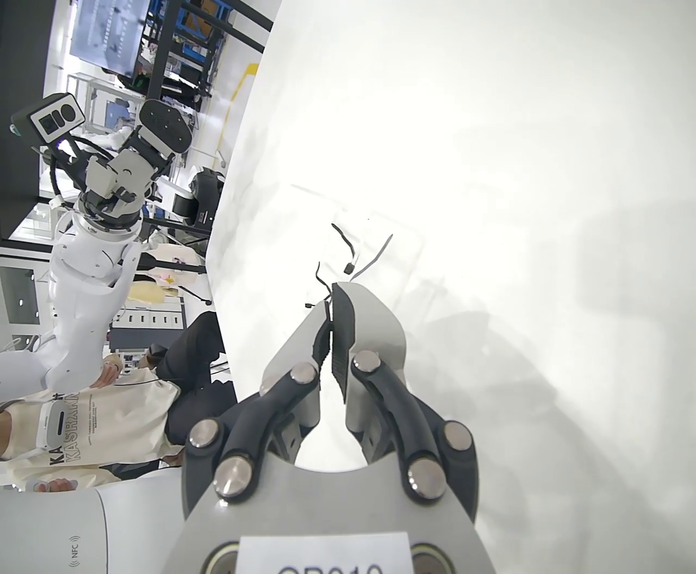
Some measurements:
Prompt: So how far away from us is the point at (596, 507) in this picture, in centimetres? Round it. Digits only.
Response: 8

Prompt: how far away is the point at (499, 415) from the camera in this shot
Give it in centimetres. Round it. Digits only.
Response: 11

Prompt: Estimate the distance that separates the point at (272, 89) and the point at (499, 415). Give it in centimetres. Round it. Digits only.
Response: 43

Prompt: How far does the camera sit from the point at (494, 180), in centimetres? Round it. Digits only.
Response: 12

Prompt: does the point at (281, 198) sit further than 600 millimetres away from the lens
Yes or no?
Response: no

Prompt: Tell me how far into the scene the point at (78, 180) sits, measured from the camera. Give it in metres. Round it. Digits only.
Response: 0.31

